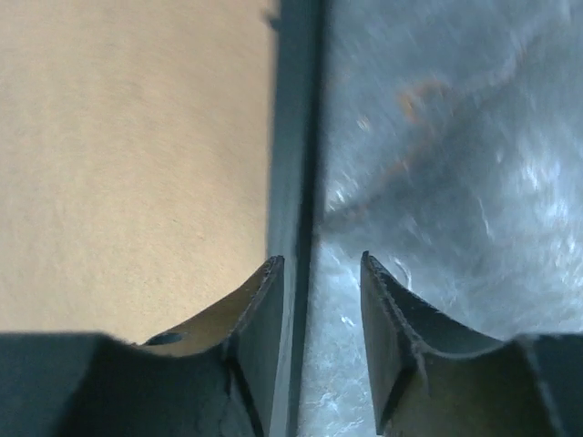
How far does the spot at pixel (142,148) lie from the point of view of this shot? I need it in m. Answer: Looks like 0.191 meters.
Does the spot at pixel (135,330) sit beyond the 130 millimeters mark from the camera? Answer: yes
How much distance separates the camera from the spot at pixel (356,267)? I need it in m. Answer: 0.168 meters, roughly.
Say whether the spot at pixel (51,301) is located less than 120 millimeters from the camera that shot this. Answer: no
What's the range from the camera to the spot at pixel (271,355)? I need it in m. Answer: Close to 0.115 meters.
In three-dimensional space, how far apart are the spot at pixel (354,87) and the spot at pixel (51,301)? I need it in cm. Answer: Roughly 23.1 centimeters.
